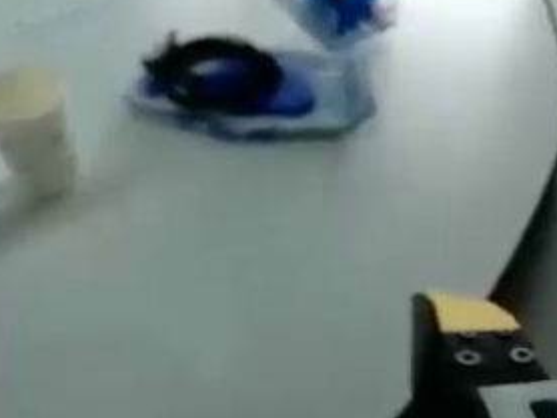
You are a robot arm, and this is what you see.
How far is the spot at (235,251) from me, looking through this camera (cm)? A rough figure will do. Spell it out. Answer: twenty-seven centimetres
What's the camera's distance to the spot at (439,189) (cm)? A rough figure will do. Spell it out. Answer: thirty-two centimetres
Tell me how far into the scene the spot at (33,123) sits, measured from the camera. Answer in cm. A rough figure will do. Spell it out. Answer: twenty-two centimetres
Looking at this photo, would you say the spot at (135,127) is nearer to the camera than the spot at (115,1)? Answer: yes
I need to know which is nearer the camera, the spot at (493,351) or the spot at (107,283). Answer: the spot at (493,351)
If you stretched a string from the spot at (115,1) straight to the spot at (33,123), how long would it be (cm)? A rough figure will do. Spell it out. Answer: thirty-eight centimetres
